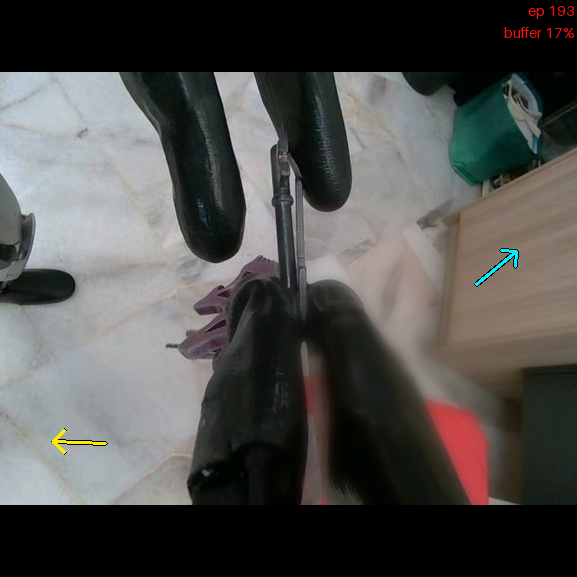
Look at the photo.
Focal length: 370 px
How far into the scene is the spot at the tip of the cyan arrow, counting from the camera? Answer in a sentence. The depth is 1.021 meters.
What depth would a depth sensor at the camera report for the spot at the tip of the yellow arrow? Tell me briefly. About 0.661 meters from the camera.
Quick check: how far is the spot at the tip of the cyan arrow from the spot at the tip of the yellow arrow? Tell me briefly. 1.186 meters
